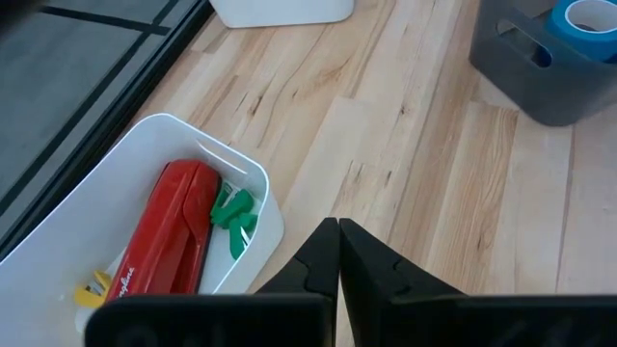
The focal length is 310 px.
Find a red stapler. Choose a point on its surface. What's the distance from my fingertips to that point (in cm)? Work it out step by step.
Where the fingertips would meet: pixel (339, 231), depth ≈ 11.0 cm
Red stapler: pixel (159, 270), depth ≈ 22.4 cm
Ahead = object depth - fingertip depth = 22.4 - 11.0 = 11.4 cm
Right of the fingertips ≈ -11.9 cm
Down from the fingertips ≈ 4.8 cm
Total distance = sqrt(ahead^2 + right^2 + down^2) = sqrt(11.4^2 + (-11.9)^2 + 4.8^2) = 17.2 cm
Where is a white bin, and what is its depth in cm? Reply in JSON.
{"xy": [73, 245], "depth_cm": 24.7}
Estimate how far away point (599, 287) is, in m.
0.218
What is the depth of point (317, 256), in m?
0.074
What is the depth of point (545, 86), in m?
0.252
